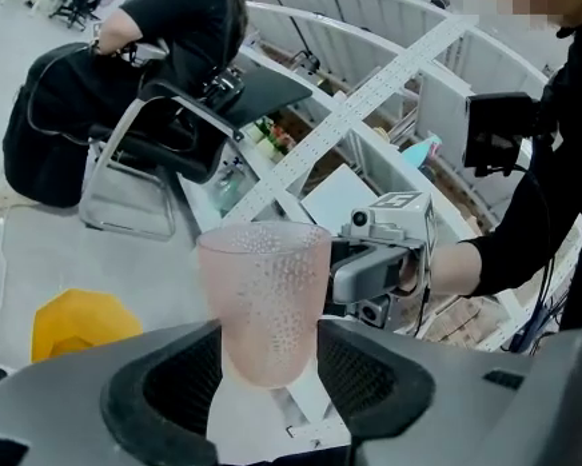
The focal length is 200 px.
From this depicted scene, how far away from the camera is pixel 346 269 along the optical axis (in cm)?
12.9

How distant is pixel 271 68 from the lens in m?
0.898

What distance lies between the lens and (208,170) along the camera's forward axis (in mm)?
749

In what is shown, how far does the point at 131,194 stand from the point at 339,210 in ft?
3.401

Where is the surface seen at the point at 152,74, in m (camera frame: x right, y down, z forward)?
(-0.377, -0.442, 0.391)

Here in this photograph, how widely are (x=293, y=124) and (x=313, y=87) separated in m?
0.682

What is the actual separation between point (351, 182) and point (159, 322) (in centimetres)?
90.1

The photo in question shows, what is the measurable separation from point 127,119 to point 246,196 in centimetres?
56.1

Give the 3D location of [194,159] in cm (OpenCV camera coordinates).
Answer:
(-36.3, -27.7, 68.2)

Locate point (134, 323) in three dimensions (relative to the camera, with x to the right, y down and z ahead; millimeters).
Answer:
(-332, 202, 344)

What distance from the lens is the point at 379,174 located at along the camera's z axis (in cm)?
100.3

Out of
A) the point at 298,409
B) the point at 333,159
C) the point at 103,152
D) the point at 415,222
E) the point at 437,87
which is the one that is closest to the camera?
the point at 415,222

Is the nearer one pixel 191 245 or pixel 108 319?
pixel 108 319

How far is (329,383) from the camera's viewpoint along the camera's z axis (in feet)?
0.344

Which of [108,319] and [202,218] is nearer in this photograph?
[108,319]

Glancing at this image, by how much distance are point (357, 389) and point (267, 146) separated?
4.115 feet

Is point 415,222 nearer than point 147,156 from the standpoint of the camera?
Yes

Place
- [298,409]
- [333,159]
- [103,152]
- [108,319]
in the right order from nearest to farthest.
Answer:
[108,319] < [103,152] < [298,409] < [333,159]

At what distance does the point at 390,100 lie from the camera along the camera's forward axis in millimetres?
1064

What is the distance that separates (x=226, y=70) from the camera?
53.2 centimetres

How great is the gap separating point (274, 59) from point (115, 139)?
1987 mm

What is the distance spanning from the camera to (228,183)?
1122 millimetres

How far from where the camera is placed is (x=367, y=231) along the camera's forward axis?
21.6 cm
